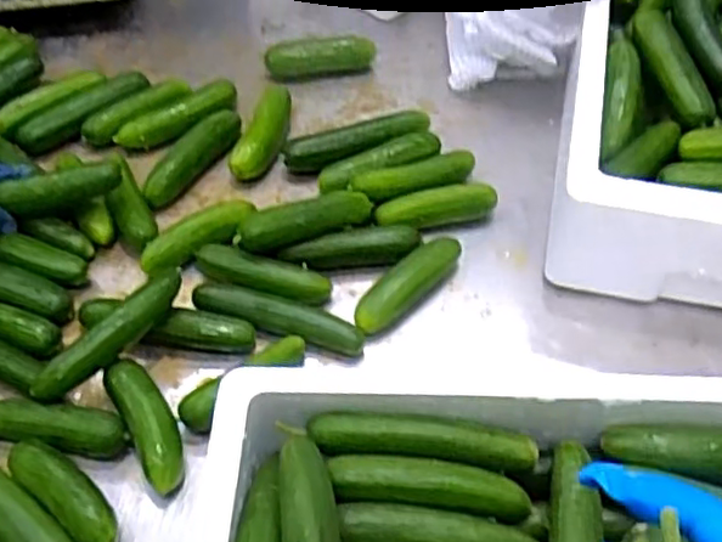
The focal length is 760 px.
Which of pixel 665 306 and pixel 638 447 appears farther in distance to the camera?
pixel 665 306

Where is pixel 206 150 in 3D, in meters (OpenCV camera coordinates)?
(-0.151, -0.118, 0.743)

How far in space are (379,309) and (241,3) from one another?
1.570 feet

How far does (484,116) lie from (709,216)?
298 mm

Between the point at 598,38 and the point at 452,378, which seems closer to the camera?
the point at 452,378

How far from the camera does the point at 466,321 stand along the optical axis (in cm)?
65.7

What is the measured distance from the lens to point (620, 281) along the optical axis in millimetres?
644

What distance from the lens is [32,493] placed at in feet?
1.727

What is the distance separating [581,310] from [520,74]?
0.299 metres

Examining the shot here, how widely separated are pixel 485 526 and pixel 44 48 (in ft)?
2.303

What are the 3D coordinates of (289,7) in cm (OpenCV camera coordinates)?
(-8.6, -31.9, 92.4)

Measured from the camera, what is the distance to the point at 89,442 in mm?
556

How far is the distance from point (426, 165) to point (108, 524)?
0.408 m

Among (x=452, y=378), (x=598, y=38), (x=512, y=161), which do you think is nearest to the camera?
(x=452, y=378)

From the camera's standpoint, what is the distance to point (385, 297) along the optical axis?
0.636 meters

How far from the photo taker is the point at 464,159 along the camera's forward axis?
2.397 feet

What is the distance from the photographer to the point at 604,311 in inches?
25.80

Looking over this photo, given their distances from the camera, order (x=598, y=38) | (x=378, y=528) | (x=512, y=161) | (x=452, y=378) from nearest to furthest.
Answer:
(x=378, y=528), (x=452, y=378), (x=598, y=38), (x=512, y=161)

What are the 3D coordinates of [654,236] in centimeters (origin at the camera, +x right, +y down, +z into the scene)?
(23.0, -2.7, 59.8)

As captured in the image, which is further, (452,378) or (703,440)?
(452,378)

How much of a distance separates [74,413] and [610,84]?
0.514 meters

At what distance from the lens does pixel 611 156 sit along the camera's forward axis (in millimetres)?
647

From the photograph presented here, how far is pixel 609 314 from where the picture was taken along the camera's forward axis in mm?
654
